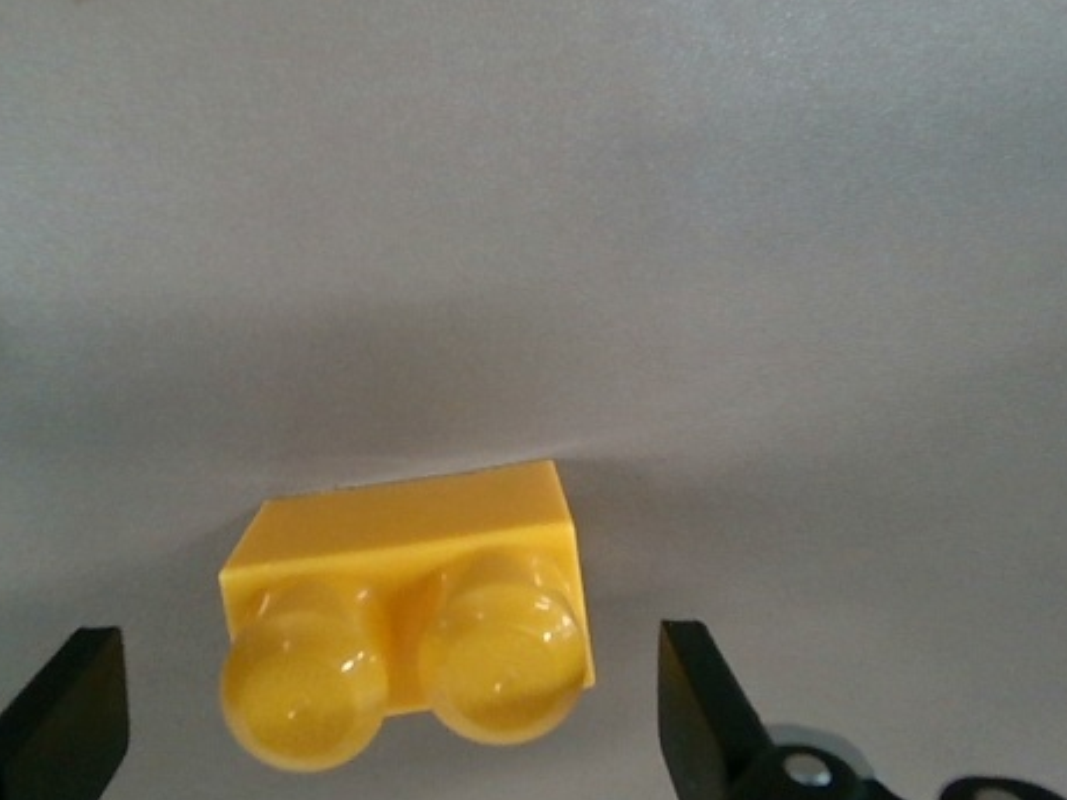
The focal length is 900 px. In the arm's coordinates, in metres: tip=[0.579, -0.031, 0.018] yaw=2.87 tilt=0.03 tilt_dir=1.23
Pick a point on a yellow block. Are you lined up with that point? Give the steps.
Yellow block: pixel (412, 594)
Spot straight below the gripper: (397, 641)
Offset right in the image ≈ 0.004 m
Offset up in the image ≈ 0.012 m
Image right, in the arm's axes = (cos(yaw), sin(yaw)) = (cos(2.87), sin(2.87)) = (-0.963, 0.268)
Image up, in the arm's axes = (-sin(yaw), cos(yaw)) = (-0.268, -0.963)
Move = offset right · image right + offset up · image up = 0.004 · (-0.963, 0.268) + 0.012 · (-0.268, -0.963) = (-0.007, -0.010) m
Goal = tip + move = (0.579, -0.031) + (-0.007, -0.010) = (0.572, -0.041) m
Distance to move = √((-0.007)² + (-0.010)²) = 0.012 m
Lined up (within 0.02 m)? 0.012 < 0.02, so yes
